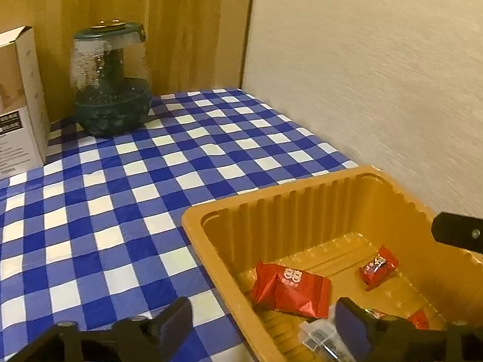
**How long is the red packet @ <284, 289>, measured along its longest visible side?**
~6.1 centimetres

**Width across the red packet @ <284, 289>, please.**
~3.4 centimetres

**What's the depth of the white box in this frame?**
~26.0 centimetres

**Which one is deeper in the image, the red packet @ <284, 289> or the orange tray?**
The orange tray

